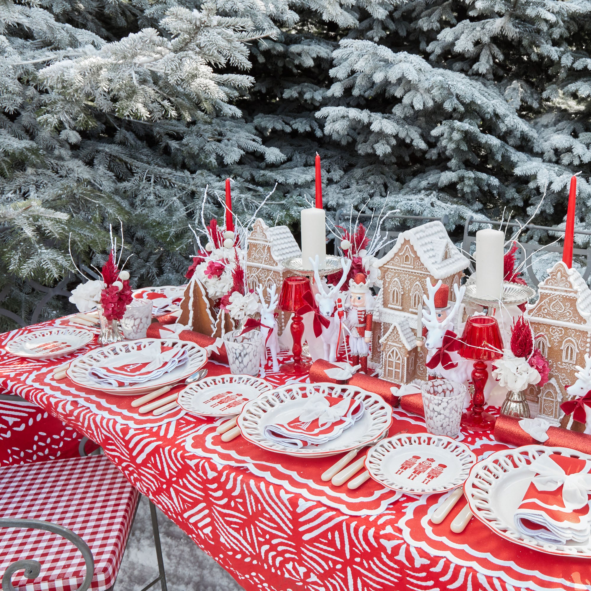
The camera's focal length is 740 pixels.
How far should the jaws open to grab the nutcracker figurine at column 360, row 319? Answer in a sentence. Edge to edge, the nutcracker figurine at column 360, row 319 spans 6 centimetres.
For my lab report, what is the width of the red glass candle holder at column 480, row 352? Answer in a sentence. The red glass candle holder at column 480, row 352 is roughly 8 centimetres across.
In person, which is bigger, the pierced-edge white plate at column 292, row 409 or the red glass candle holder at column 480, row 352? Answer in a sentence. Of the pierced-edge white plate at column 292, row 409 and the red glass candle holder at column 480, row 352, the one you would call bigger is the pierced-edge white plate.
